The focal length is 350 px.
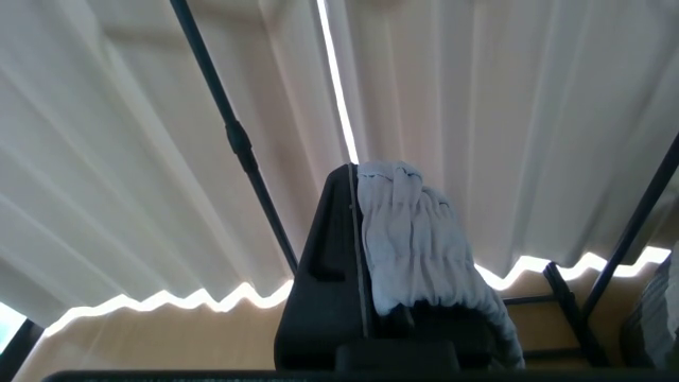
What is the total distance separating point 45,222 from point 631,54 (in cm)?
156.5

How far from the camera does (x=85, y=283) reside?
4.300 feet

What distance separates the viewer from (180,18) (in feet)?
1.458

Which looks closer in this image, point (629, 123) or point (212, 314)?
point (629, 123)

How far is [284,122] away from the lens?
0.809 meters

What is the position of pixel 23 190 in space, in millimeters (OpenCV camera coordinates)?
(-884, 1, 963)

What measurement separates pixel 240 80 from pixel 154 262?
81.3 centimetres

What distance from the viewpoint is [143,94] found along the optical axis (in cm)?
70.2

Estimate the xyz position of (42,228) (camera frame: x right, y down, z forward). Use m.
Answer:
(-0.931, 0.121, 1.079)

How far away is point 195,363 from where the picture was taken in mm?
1187

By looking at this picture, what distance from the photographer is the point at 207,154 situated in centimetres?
84.2

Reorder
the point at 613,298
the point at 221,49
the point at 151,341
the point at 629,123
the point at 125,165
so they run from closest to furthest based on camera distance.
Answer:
1. the point at 221,49
2. the point at 629,123
3. the point at 125,165
4. the point at 613,298
5. the point at 151,341

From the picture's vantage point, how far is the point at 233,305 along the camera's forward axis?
4.341ft

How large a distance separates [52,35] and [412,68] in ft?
2.303

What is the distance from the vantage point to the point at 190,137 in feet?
2.621

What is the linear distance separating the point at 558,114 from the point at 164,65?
842 millimetres

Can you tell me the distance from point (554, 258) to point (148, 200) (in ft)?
4.179

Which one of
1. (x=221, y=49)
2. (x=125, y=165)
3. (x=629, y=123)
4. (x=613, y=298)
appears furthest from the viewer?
(x=613, y=298)

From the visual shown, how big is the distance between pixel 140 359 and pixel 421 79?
4.373 ft

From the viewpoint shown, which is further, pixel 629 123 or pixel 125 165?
pixel 125 165

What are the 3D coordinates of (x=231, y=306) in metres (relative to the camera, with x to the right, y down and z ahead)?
(-0.410, 0.442, 1.321)

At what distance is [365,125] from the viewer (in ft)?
2.519
